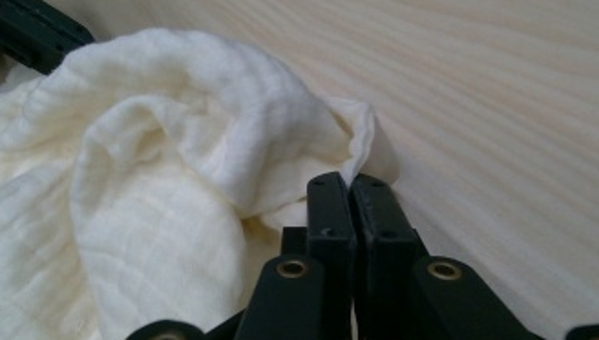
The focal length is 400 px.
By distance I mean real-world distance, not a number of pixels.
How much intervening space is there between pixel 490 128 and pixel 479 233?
4.1 cm

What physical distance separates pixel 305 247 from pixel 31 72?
212mm

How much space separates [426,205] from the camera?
0.13 m

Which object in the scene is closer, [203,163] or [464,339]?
[464,339]

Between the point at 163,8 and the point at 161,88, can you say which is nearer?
the point at 161,88

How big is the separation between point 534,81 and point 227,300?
5.25 inches

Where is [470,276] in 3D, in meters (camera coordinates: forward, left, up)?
(0.066, -0.029, -0.018)

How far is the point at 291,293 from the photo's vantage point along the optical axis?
0.209ft

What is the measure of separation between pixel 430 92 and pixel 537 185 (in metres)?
0.05

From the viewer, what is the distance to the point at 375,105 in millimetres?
156

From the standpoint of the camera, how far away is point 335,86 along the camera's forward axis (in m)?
0.17

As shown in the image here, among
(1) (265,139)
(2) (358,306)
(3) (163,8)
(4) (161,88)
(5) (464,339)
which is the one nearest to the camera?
(5) (464,339)

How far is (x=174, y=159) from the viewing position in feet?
0.41

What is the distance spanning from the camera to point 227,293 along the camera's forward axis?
0.10m

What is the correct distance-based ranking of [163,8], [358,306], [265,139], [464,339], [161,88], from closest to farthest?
[464,339], [358,306], [265,139], [161,88], [163,8]

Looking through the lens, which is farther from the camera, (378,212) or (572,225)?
(572,225)

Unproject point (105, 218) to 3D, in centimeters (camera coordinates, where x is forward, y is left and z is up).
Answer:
(12.3, 6.0, -1.5)

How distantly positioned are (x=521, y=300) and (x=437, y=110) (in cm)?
7.2

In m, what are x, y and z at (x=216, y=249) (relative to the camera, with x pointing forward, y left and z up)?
(0.101, 0.021, -0.020)

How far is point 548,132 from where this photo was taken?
13.4 centimetres

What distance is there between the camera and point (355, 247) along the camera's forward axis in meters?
0.08

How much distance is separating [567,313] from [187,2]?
0.22 metres

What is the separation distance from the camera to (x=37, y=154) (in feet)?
0.54
